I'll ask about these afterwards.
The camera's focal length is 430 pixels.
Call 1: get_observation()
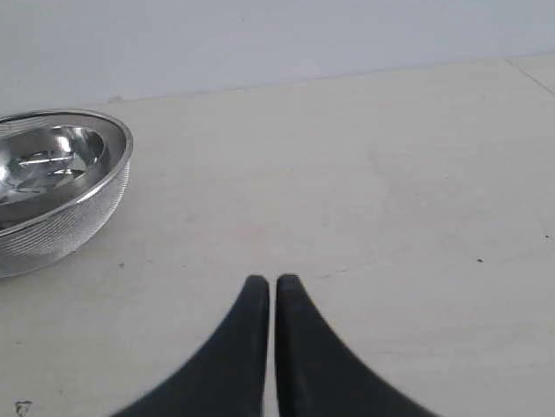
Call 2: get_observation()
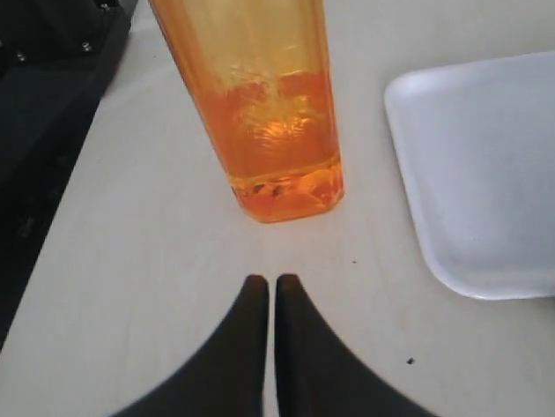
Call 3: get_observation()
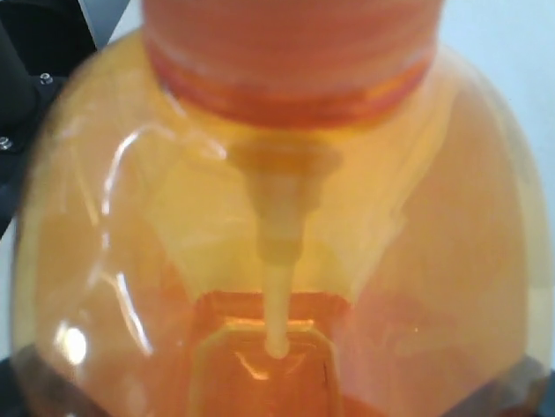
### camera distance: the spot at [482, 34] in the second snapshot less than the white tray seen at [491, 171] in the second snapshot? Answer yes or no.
no

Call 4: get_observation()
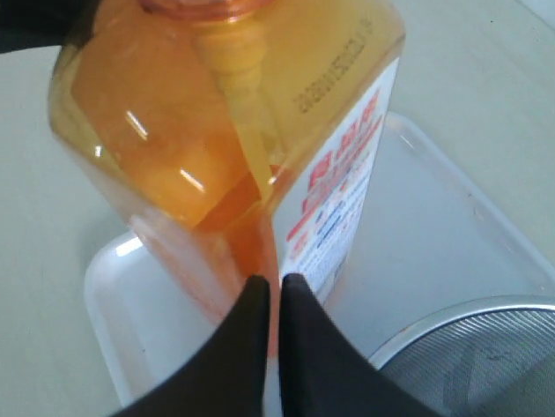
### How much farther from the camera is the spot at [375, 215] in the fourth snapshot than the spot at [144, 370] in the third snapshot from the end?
0.056 meters

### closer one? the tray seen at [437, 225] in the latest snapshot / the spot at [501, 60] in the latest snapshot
the tray seen at [437, 225] in the latest snapshot

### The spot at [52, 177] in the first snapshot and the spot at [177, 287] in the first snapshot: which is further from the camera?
the spot at [52, 177] in the first snapshot

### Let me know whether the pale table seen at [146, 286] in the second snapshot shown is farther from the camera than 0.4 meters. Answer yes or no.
no

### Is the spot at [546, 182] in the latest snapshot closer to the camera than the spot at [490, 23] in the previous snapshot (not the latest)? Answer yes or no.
yes

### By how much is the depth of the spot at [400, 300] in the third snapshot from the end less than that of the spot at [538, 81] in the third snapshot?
0.134 meters

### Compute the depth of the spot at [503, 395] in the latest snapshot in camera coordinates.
around 0.235 meters

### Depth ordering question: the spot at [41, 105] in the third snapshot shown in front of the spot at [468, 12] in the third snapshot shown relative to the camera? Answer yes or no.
yes

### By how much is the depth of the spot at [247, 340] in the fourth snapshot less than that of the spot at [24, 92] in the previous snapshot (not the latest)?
0.248 meters

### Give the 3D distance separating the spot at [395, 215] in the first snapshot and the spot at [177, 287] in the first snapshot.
around 0.190 meters

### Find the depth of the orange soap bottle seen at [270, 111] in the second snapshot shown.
around 0.218 meters

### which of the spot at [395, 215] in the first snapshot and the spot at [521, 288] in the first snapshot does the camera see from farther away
the spot at [395, 215] in the first snapshot

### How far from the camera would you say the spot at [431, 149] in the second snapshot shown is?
around 0.300 meters

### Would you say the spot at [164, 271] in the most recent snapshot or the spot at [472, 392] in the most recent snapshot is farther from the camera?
the spot at [164, 271] in the most recent snapshot

